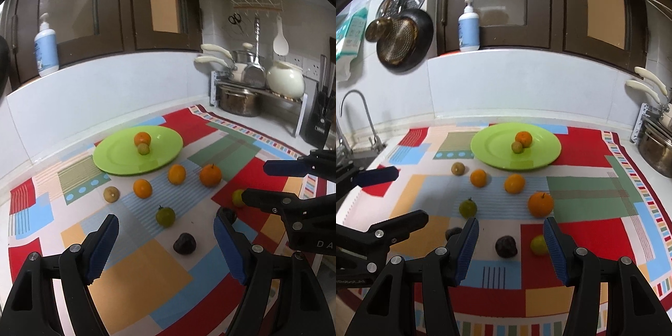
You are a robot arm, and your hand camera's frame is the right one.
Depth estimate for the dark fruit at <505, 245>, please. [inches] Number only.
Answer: 7.1
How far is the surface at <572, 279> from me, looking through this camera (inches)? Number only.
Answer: 2.2
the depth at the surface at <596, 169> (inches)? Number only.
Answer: 13.0
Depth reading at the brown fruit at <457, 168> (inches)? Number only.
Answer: 12.0
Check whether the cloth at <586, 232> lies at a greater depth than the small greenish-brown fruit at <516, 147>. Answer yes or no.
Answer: No
